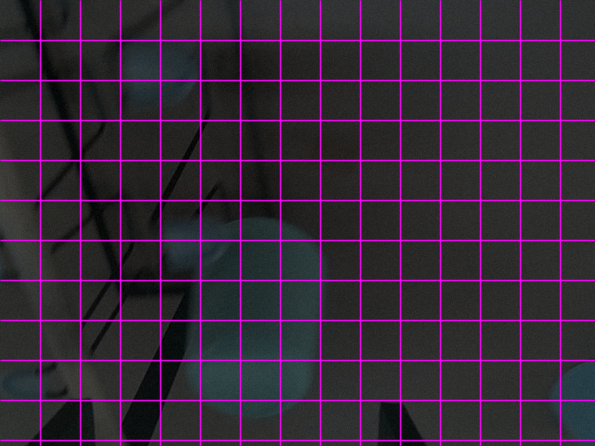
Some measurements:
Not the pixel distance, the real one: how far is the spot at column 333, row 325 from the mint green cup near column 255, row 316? It comes to 0.179 metres.
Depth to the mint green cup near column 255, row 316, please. About 0.223 metres from the camera.
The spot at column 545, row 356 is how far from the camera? Maybe 0.392 metres.
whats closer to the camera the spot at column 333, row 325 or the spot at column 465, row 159 the spot at column 465, row 159
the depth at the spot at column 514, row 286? The depth is 0.366 metres.
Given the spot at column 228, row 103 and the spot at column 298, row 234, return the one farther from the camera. The spot at column 228, row 103.
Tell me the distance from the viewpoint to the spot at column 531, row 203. 0.337 metres from the camera.
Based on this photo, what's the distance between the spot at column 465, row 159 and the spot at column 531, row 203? Best guess: 0.057 metres.
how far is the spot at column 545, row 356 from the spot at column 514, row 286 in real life Estimated: 0.075 metres.
